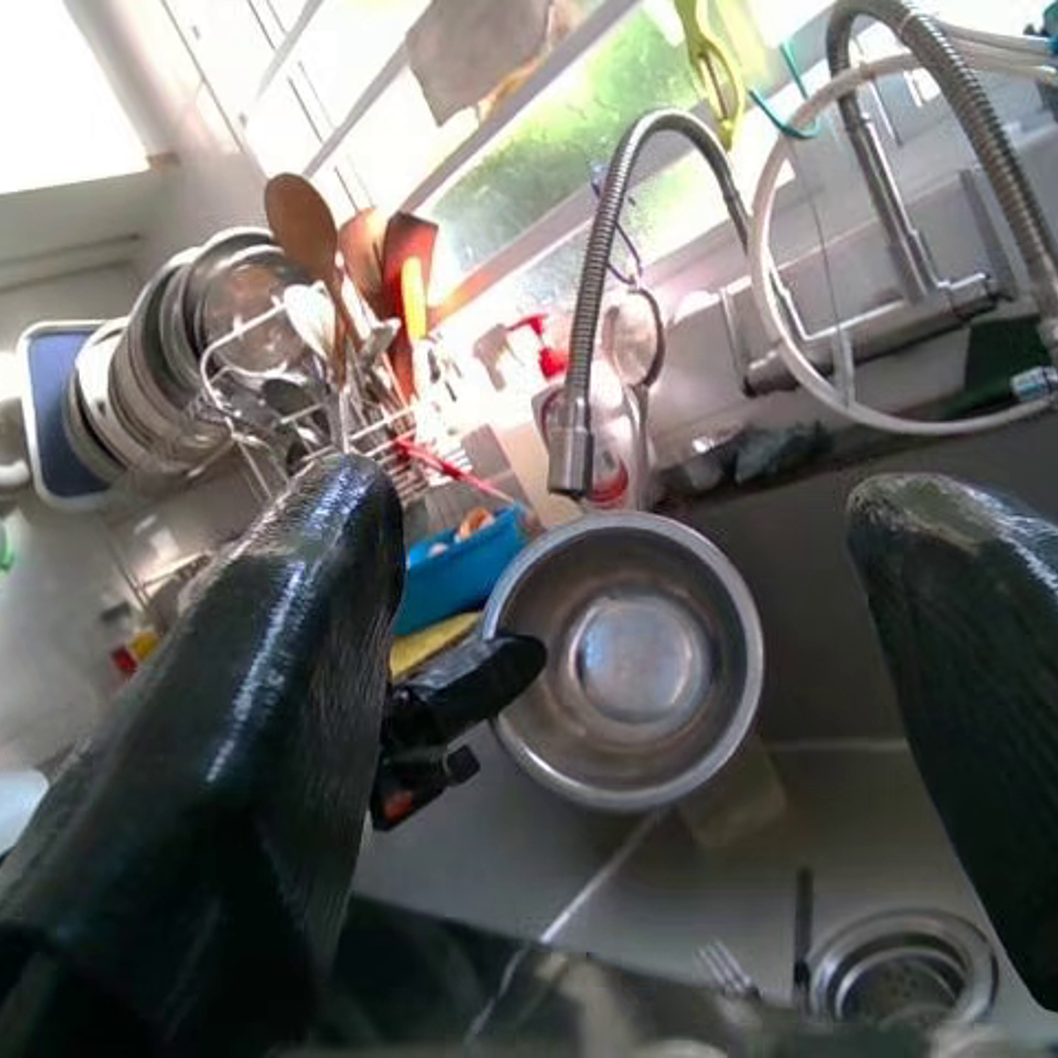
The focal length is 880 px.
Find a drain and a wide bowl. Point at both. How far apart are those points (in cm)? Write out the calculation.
Drain: pixel (902, 968), depth ≈ 45.5 cm
Wide bowl: pixel (642, 704), depth ≈ 40.4 cm
Difference across the image ≈ 20.5 cm
Depth difference = 45.5 - 40.4 = 5.1 cm
Total distance = sqrt(difference across the image^2 + depth difference^2) = sqrt(20.5^2 + 5.1^2) = 21.1 cm
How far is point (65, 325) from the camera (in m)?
1.061
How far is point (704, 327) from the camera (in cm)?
69.3
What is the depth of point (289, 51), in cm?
87.7
